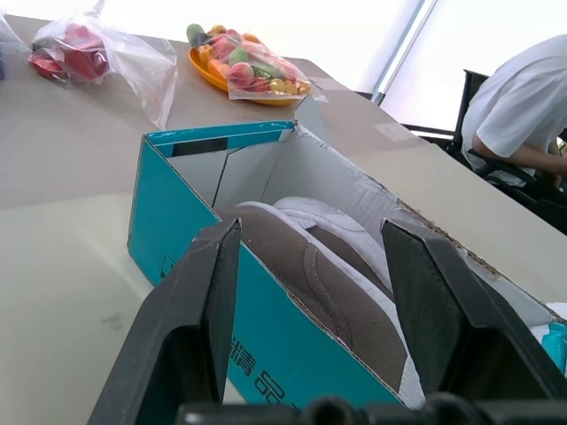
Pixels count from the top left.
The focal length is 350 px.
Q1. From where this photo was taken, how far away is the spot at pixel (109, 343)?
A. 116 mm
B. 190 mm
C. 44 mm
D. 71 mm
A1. B. 190 mm

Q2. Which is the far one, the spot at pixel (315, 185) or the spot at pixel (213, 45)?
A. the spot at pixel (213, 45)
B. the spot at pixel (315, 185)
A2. A. the spot at pixel (213, 45)

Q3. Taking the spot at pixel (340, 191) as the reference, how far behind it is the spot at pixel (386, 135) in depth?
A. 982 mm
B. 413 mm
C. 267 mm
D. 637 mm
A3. B. 413 mm

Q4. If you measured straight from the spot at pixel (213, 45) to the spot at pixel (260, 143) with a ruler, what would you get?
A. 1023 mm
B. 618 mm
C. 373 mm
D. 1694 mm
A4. C. 373 mm

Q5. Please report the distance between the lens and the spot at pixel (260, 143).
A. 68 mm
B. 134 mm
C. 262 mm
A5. C. 262 mm

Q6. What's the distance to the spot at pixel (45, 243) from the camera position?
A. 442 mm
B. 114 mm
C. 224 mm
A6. C. 224 mm

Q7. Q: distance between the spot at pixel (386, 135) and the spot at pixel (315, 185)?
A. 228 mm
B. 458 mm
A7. B. 458 mm

